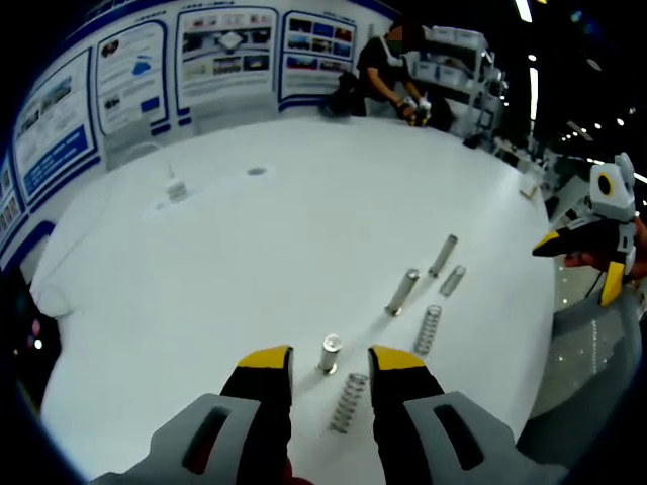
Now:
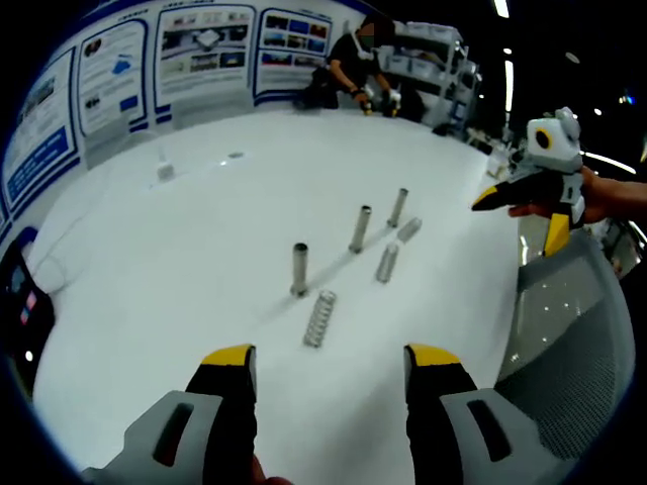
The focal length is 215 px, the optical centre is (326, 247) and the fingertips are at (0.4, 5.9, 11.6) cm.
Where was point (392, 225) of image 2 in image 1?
[434, 275]
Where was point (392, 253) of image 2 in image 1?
[434, 315]
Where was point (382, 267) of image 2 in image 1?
[423, 334]
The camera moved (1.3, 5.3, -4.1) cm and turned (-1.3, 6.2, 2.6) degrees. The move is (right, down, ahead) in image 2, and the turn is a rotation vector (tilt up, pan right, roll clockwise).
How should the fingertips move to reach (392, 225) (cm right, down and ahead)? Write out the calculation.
In image 1: (434, 275)
Lens distortion: small
Without the rotation = (434, 275) rotated by (1.3, -6.2, -2.6) degrees = (407, 265)
Shift in y = 265 - 225 = 40 px
Pixels from centre = 265 - 247 = 18 px
Depth = (focal length * move down - pixels from centre * move ahead) / shift = (215 * 5.3 - 18 * (-4.1)) / 40 = (1139.5 - (-73.8)) / 40 = 1213.3 / 40 = 30.3 cm
Right of the camera ~ 9.6 cm
Down from the camera ~ -3.2 cm
Offset = (right, down, depth) - fingertips = (9.6, -3.2, 30.3) - (0.4, 5.9, 11.6) = (9.2, -9.1, 18.7) cm
Between the fingers? no
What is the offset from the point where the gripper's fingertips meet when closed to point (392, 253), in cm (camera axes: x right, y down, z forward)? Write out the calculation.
In image 1: (434, 315)
Lens distortion: too large to triangulate
Depth by eye ~ 24.0 cm
Right of the camera ~ 7.6 cm
Down from the camera ~ 0.7 cm
Offset = (right, down, depth) - fingertips = (7.6, 0.7, 24.0) - (0.4, 5.9, 11.6) = (7.2, -5.2, 12.4) cm
Between the fingers? no
